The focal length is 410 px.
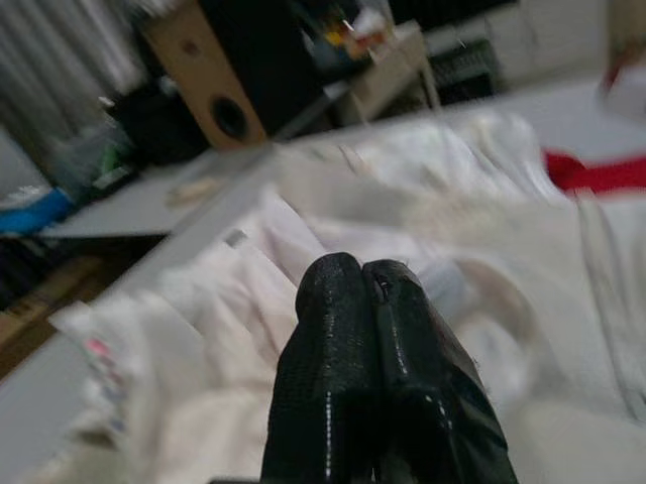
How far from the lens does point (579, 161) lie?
14.50 inches

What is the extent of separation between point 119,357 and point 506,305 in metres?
0.201

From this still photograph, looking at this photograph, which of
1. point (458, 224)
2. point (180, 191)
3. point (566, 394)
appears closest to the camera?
point (566, 394)

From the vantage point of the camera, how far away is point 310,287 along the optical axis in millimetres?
82

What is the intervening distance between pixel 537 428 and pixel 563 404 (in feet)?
0.060

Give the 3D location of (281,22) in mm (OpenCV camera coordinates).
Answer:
(-95, -493, 899)

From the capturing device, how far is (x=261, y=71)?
88.1cm

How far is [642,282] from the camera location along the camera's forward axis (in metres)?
0.205

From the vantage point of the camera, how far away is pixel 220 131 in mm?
992

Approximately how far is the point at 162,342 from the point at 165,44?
2.902 ft

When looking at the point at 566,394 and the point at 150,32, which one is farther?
the point at 150,32

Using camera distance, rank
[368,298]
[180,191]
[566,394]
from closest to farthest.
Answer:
1. [368,298]
2. [566,394]
3. [180,191]

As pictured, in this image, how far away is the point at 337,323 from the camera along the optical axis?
6.7 cm

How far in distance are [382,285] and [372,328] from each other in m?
0.012

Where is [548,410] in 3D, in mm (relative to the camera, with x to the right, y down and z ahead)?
(98, 73, 175)

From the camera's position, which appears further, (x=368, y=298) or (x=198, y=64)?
(x=198, y=64)

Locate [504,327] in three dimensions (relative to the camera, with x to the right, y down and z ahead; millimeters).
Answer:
(89, 41, 199)

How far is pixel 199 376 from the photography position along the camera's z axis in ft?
0.699

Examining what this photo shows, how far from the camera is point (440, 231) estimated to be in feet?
0.956

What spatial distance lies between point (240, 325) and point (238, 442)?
0.059 metres

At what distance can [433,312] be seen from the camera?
74 mm

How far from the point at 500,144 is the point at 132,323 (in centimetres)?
32.1
